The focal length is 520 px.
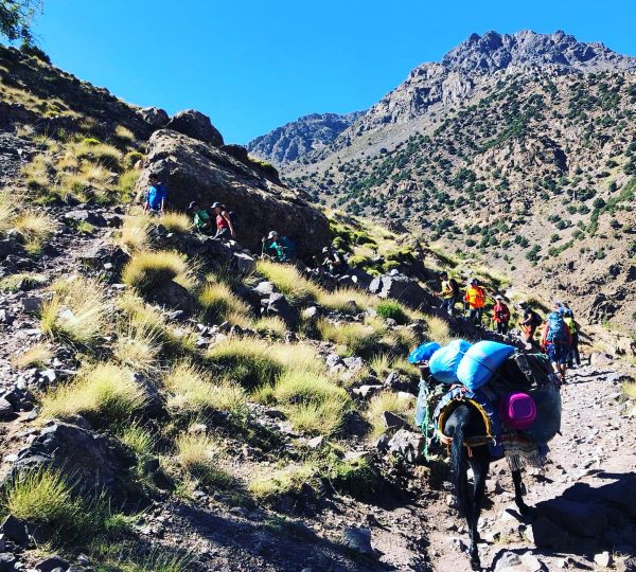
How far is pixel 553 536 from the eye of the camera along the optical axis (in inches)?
175

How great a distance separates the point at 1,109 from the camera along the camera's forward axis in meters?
19.3

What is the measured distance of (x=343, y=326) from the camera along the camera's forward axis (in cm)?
1028

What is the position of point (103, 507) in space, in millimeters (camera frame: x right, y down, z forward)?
(-1499, 1551, 3629)

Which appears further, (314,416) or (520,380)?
(314,416)

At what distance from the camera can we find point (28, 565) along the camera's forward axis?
292 cm

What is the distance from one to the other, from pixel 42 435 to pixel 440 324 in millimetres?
10924

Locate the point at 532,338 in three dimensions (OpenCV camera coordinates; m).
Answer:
(5.74, 1.40, 13.90)

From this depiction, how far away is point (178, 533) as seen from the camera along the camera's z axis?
376cm

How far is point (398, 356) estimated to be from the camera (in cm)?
1000

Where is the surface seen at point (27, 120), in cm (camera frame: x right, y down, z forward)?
(-1111, -634, 1984)

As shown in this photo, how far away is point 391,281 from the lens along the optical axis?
14.8m

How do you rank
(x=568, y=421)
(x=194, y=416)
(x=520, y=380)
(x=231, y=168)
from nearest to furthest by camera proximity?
(x=520, y=380) < (x=194, y=416) < (x=568, y=421) < (x=231, y=168)

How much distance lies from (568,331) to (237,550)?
36.2 feet

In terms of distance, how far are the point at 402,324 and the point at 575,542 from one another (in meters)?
8.00

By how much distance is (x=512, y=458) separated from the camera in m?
4.91

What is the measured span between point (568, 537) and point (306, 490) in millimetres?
2333

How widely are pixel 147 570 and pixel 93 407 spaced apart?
1963 millimetres

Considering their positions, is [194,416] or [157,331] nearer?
[194,416]

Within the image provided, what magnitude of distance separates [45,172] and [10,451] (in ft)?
41.1

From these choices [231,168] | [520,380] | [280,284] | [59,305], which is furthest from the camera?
[231,168]

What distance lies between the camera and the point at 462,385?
468 cm

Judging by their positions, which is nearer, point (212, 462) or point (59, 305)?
point (212, 462)
